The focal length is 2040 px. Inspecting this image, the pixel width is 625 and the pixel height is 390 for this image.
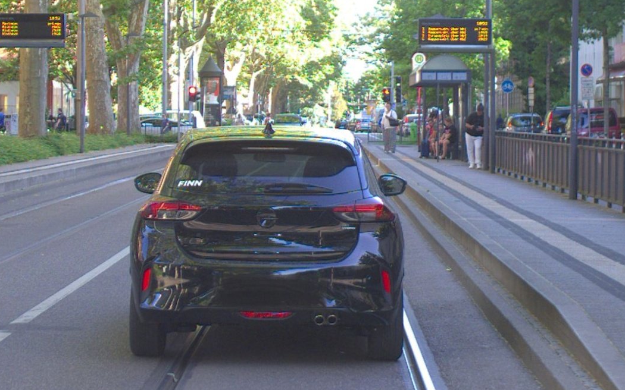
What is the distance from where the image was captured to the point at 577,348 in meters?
12.2

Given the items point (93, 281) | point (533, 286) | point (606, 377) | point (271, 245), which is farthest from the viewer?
point (93, 281)

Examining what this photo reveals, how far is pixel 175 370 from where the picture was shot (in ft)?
40.0

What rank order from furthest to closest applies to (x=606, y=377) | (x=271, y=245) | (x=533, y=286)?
(x=533, y=286), (x=271, y=245), (x=606, y=377)

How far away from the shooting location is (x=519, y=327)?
13.9 metres

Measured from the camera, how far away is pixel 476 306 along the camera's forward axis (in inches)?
634

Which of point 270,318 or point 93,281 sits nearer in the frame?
point 270,318

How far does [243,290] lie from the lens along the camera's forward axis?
1170cm

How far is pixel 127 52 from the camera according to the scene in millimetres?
79448

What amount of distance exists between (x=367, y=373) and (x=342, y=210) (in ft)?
3.26

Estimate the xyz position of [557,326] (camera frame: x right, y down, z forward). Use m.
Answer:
(1.59, 0.85, 13.38)

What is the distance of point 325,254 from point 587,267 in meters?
4.96

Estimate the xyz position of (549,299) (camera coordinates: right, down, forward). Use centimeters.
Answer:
(163, 72, 1418)

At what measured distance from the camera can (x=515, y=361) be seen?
12.5 meters

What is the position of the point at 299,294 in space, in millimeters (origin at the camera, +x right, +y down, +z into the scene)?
(-77, 571, 11772)

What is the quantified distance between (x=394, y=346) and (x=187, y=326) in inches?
50.5

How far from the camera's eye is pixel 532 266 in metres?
16.2

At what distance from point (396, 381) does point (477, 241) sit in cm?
1017

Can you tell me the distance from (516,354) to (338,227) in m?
1.74

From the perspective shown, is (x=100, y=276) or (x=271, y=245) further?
(x=100, y=276)

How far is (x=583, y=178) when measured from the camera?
33.6m

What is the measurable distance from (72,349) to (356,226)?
241 cm

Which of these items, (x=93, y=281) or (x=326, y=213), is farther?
(x=93, y=281)
